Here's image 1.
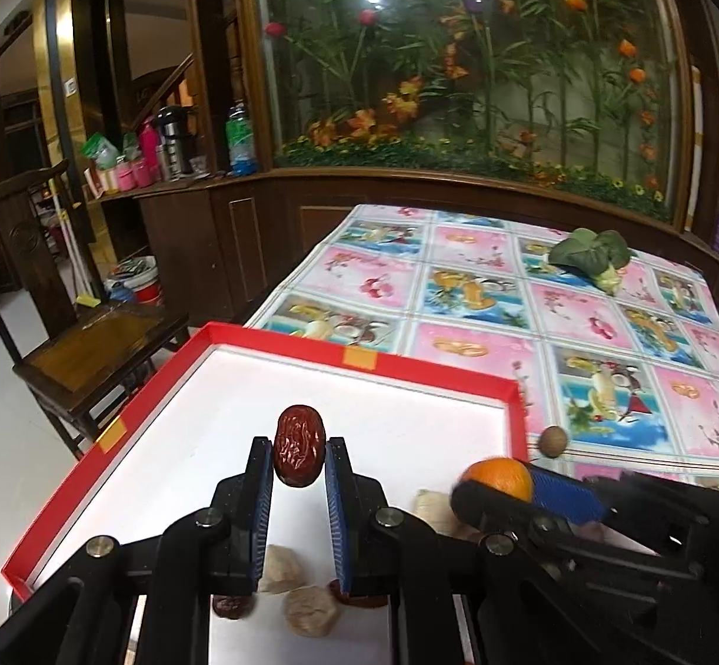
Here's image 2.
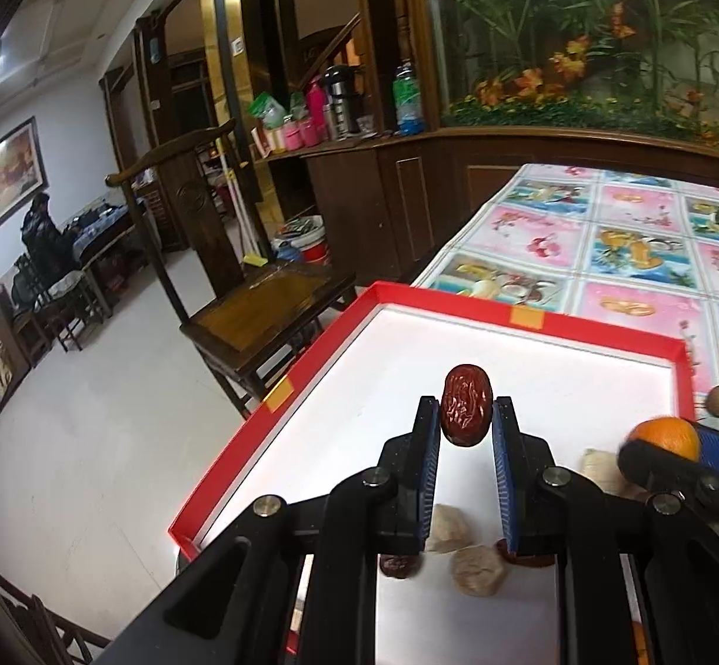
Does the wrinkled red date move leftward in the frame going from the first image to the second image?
No

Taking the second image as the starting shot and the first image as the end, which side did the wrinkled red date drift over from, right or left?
Right

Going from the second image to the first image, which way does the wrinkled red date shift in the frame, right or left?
Left

